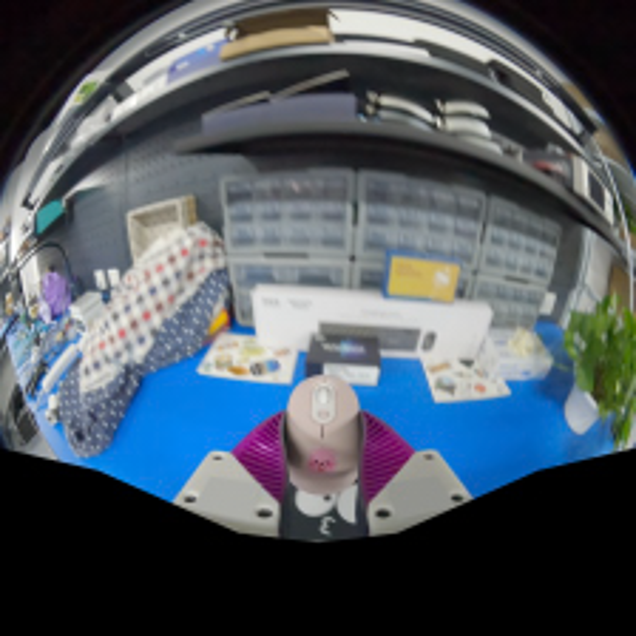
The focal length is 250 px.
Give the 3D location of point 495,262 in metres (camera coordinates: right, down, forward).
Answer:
(0.419, -0.129, 0.467)

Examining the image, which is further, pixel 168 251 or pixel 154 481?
pixel 168 251

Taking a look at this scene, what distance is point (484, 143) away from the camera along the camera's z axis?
29.8 centimetres

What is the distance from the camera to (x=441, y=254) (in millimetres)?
486

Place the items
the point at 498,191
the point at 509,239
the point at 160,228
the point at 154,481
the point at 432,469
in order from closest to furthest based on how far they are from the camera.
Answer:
the point at 432,469, the point at 154,481, the point at 509,239, the point at 498,191, the point at 160,228

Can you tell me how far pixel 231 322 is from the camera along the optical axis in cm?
65.8

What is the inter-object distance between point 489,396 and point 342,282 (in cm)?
42.2

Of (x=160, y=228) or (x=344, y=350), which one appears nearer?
(x=344, y=350)

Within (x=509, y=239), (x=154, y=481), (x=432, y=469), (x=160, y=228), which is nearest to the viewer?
(x=432, y=469)

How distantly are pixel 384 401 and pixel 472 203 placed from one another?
45.1 centimetres

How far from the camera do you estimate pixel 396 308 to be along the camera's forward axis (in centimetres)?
49.2

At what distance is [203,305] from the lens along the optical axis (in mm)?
537

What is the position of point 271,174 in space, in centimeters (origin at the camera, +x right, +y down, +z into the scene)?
(-9.6, -29.0, 44.0)

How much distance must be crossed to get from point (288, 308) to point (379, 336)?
20.5cm

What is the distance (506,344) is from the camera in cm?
46.2

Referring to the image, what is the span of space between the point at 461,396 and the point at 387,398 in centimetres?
16.4

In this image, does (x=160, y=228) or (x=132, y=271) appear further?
(x=160, y=228)

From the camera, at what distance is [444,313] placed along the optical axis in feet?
1.581

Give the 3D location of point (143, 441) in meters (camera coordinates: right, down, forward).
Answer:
(-0.319, 0.226, 0.320)

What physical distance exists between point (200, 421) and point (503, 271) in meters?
0.739

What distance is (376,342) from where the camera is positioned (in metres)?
0.514

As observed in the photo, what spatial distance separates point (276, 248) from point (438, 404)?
47.2 centimetres

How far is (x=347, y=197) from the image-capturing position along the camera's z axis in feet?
1.483
